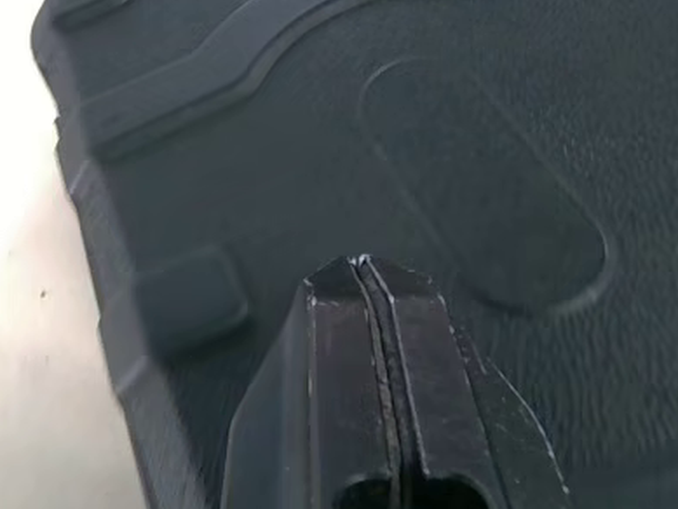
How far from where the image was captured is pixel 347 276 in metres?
0.085

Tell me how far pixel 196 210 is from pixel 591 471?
7.3 cm

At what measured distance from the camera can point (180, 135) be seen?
0.127 meters

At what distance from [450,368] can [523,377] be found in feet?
0.108

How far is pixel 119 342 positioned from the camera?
111 millimetres

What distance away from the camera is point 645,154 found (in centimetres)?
11.2

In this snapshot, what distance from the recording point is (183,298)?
108mm

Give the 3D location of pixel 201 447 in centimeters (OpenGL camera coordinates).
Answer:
(-2.0, -2.8, -9.8)

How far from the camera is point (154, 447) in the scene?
103 mm

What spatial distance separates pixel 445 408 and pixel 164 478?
0.055m

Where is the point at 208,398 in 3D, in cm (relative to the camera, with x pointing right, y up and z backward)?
(-1.9, -2.1, -10.1)

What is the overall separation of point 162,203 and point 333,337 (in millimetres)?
62

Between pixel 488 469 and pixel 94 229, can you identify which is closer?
pixel 488 469

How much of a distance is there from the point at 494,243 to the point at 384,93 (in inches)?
1.46

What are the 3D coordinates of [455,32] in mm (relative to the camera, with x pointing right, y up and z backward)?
(22, 42, -132)

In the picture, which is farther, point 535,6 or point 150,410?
point 535,6

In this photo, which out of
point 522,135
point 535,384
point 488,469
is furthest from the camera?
point 522,135

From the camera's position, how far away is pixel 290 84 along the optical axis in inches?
5.10

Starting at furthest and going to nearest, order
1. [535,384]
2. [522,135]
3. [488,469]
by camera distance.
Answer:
1. [522,135]
2. [535,384]
3. [488,469]

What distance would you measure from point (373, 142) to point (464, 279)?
31mm

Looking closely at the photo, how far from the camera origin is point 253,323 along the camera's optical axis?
0.346ft

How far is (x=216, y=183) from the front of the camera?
12.0cm
